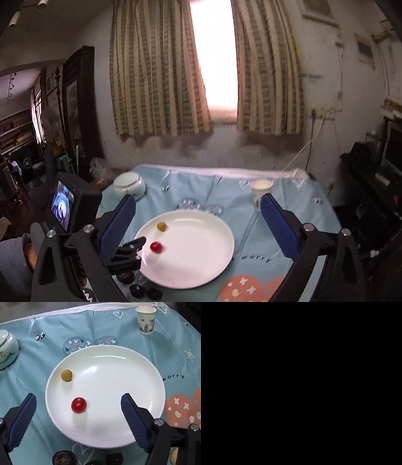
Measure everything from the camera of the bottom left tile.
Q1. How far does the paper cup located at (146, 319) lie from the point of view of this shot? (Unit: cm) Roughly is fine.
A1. Around 38 cm.

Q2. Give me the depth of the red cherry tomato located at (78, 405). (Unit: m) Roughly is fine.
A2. Roughly 0.26 m.

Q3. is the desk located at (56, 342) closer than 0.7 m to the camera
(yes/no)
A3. yes

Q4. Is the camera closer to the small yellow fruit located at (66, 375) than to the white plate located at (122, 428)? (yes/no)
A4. no

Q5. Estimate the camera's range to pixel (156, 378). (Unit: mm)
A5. Looks like 297 mm.

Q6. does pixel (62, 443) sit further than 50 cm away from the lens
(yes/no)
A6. no

